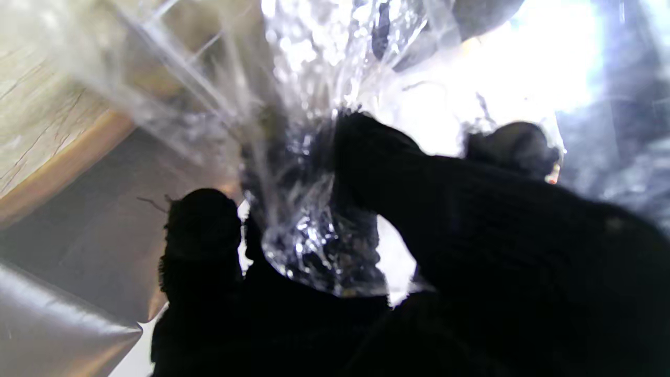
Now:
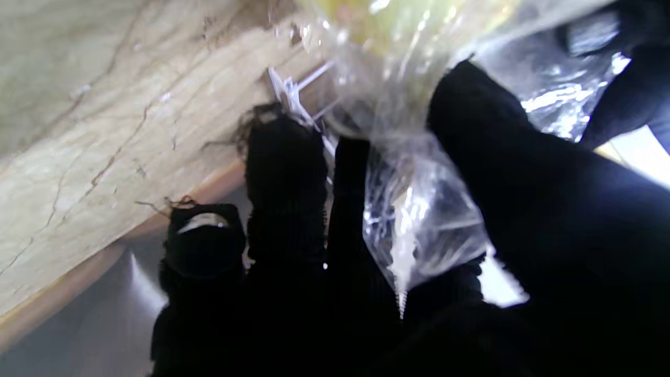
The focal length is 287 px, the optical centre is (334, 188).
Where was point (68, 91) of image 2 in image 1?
out of view
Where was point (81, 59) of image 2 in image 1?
out of view
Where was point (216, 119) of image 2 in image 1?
[48, 60]
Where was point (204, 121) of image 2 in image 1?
[26, 65]
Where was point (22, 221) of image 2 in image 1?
out of view
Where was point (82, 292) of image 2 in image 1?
out of view
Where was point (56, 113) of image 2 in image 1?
out of view
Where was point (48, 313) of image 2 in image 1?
out of view
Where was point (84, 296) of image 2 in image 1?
out of view
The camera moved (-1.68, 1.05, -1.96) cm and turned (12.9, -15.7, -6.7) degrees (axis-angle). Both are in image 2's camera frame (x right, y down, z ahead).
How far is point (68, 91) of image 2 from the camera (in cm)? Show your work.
In image 1: out of view, so can't triangulate
Estimated depth ~ 14.5 cm
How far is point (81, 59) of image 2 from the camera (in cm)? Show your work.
In image 1: out of view, so can't triangulate
Estimated depth ~ 13.5 cm
